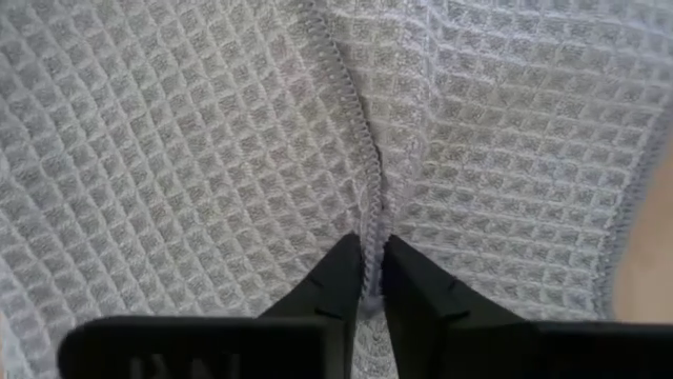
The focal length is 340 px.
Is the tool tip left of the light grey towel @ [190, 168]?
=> no
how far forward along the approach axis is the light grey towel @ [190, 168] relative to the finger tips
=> Around 1.6 cm to go.
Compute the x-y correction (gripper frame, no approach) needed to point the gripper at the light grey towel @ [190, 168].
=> You'd move 6.2 cm left and 2.3 cm up.
